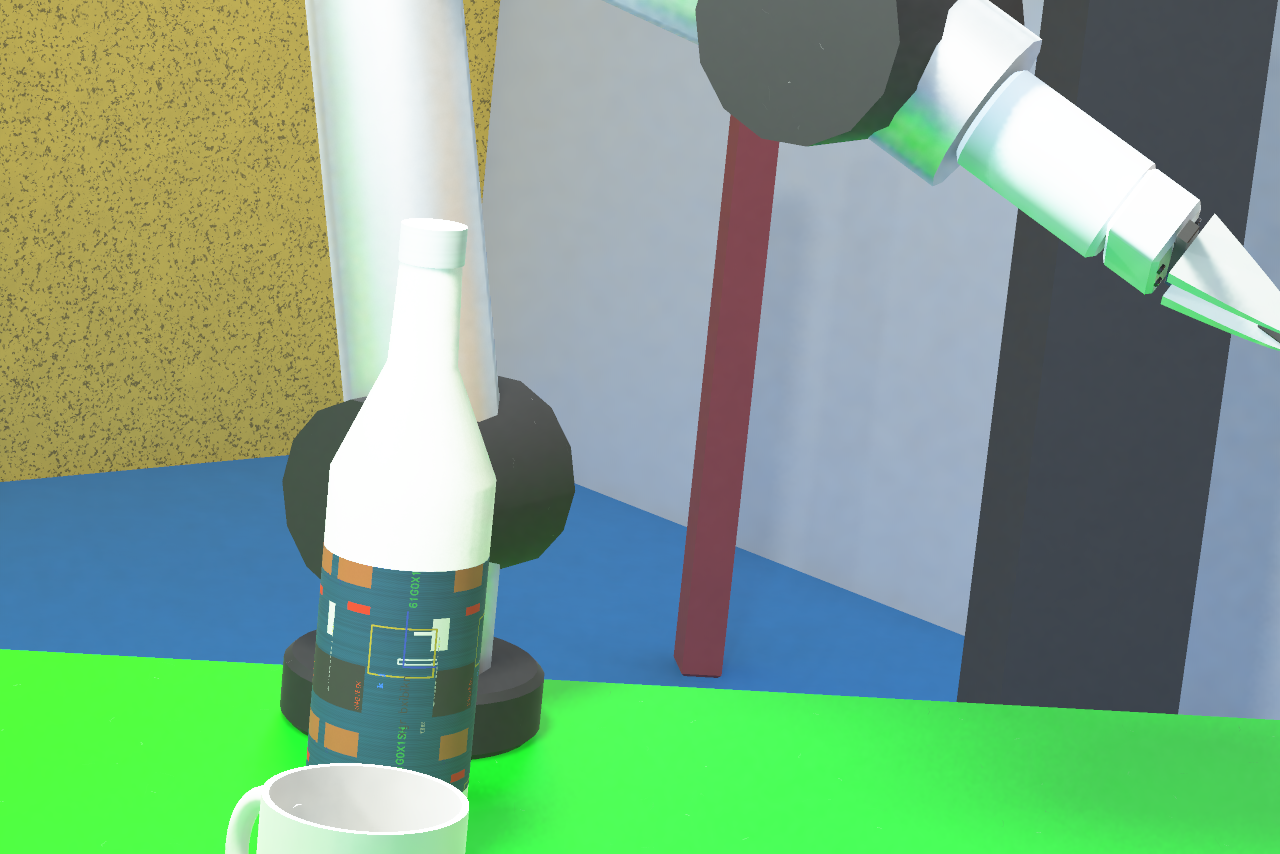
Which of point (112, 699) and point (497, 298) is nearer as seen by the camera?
point (112, 699)

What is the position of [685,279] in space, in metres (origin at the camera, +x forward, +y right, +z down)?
(4.841, 0.064, -0.208)

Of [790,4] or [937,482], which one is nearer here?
[790,4]

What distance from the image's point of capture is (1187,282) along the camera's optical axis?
146.4 cm

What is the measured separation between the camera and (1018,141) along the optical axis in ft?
4.905

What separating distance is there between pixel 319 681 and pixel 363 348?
0.232 metres

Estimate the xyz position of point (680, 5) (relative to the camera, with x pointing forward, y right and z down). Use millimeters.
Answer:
(1560, 18, -191)

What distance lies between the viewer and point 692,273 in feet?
15.844

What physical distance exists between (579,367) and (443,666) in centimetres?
348.5

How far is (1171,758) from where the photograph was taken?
1.875m

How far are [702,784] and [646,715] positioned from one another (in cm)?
11.0

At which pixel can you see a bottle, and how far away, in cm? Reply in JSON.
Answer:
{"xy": [407, 542], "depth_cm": 153.5}

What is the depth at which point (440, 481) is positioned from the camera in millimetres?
1534

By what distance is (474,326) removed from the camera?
1.748 m

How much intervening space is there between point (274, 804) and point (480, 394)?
1.363 feet

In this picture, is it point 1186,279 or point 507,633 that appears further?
point 507,633

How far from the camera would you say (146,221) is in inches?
189.07

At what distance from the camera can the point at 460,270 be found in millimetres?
1541
